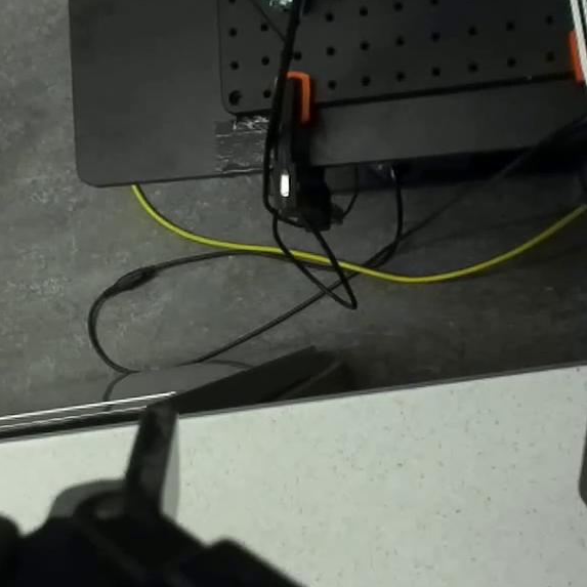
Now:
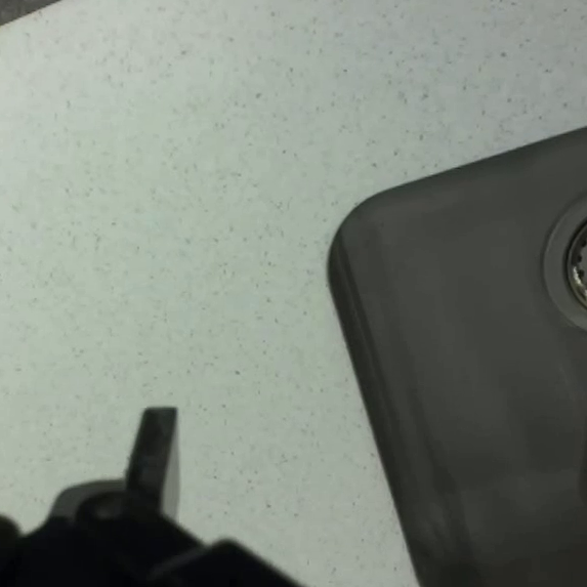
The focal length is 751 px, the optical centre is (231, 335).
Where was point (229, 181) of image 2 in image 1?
[422, 572]
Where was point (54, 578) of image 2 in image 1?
on the gripper
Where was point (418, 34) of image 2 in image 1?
out of view
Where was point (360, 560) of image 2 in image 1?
out of view
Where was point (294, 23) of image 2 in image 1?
[496, 466]
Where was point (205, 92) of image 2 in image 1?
[413, 499]
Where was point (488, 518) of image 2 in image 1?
out of view
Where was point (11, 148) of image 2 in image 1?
[245, 502]
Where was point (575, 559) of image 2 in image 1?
out of view
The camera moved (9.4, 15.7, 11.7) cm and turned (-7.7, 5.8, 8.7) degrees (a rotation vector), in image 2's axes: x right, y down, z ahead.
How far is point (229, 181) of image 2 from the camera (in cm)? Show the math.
Match in image 1: (422, 572)
Lens distortion: small
Corrected for the turn = (422, 572) rotated by (7.7, -5.8, -8.7) degrees = (363, 437)
Parallax in y = 437 - 181 = 256 px
Pixels from centre = 437 - 335 = 102 px
Depth = (focal length * move down - pixels from centre * move ahead) / parallax = (751 * 15.7 - 102 * 11.7) / 256 = (11790.7 - 1193.4) / 256 = 10597.3 / 256 = 41.4 cm
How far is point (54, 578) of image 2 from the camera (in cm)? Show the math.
Match in image 1: it moves with the camera, so can't triangulate
Estimated depth ~ 11.2 cm
